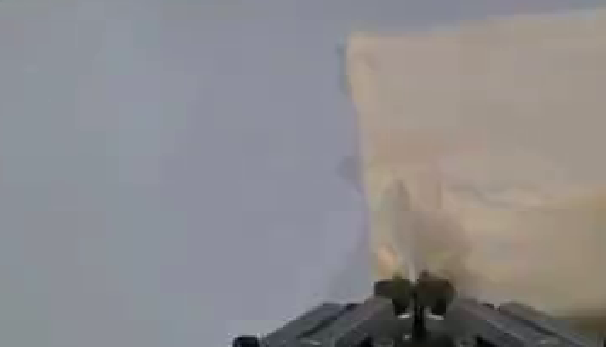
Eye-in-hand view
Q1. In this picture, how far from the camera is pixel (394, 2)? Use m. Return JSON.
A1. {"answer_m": 0.508}

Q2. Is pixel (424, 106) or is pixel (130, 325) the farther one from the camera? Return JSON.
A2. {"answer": "pixel (424, 106)"}

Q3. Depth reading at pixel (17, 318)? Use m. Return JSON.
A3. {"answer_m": 0.295}

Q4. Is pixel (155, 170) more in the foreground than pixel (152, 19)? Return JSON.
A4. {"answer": true}

